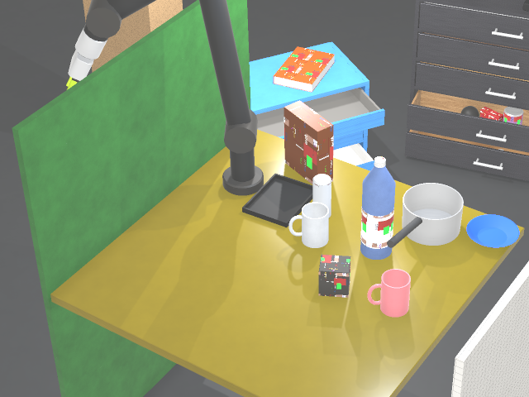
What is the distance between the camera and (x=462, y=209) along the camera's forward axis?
338.8 centimetres

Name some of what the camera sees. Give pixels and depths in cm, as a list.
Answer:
- mug [393, 293]: 312.2 cm
- pot [430, 215]: 349.8 cm

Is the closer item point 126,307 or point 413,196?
point 126,307

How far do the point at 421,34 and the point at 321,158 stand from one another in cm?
126.6

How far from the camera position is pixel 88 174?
3.238 m

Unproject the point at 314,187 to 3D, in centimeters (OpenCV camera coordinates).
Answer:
(14.2, -3.2, 343.6)

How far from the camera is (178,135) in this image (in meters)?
3.550

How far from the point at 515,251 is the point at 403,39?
1.552 m

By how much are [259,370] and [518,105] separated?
2.062m

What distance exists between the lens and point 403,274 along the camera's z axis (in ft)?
10.387

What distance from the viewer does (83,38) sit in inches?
130.84

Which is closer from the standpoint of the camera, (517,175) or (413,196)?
(413,196)

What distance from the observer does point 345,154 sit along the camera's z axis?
4.735 meters

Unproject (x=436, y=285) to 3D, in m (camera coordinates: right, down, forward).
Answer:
(0.465, 0.235, 3.266)

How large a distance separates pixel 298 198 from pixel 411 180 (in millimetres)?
1283

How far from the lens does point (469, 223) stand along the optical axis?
3.433m

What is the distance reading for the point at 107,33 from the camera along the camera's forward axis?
3.283 m

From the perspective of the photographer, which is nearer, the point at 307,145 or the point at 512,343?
the point at 512,343
